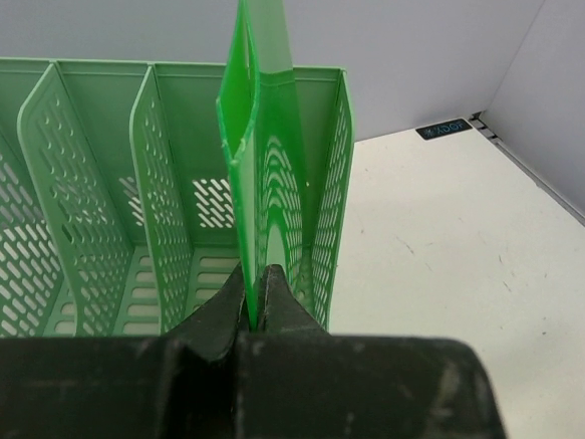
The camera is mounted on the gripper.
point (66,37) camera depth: 40 cm
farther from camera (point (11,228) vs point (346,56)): point (346,56)
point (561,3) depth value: 63 cm
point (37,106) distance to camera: 29 cm
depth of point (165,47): 45 cm
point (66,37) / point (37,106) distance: 15 cm
